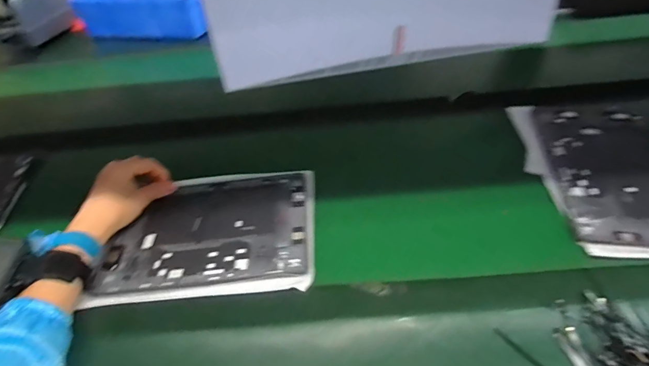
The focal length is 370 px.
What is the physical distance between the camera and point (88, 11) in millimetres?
932

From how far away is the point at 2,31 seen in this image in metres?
0.910

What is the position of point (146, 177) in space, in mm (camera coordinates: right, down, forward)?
(-246, -8, 510)

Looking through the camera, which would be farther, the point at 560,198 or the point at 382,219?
the point at 382,219

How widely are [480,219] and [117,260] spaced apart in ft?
1.553

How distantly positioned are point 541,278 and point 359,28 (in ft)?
1.207

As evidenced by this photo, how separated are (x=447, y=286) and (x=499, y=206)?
16.7 centimetres

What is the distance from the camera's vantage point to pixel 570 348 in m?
0.342

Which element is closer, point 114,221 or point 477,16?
point 114,221

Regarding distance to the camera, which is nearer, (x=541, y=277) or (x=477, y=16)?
(x=541, y=277)

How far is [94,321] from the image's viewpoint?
0.399 m

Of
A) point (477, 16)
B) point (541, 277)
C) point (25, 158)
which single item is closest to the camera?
point (541, 277)

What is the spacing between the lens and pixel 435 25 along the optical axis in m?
0.497

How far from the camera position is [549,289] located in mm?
377

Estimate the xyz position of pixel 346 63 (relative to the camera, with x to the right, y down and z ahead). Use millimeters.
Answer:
(31, -169, 517)

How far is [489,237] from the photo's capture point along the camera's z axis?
0.492 meters

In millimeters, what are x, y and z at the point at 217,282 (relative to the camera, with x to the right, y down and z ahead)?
(-122, 113, 422)

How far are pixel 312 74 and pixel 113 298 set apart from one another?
375 mm

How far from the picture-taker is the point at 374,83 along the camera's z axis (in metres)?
0.854

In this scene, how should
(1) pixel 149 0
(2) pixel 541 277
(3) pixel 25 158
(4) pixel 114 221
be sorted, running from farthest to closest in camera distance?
(1) pixel 149 0
(3) pixel 25 158
(4) pixel 114 221
(2) pixel 541 277

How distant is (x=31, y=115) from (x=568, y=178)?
114.1 centimetres

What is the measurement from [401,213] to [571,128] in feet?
0.947

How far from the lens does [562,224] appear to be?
1.452 feet
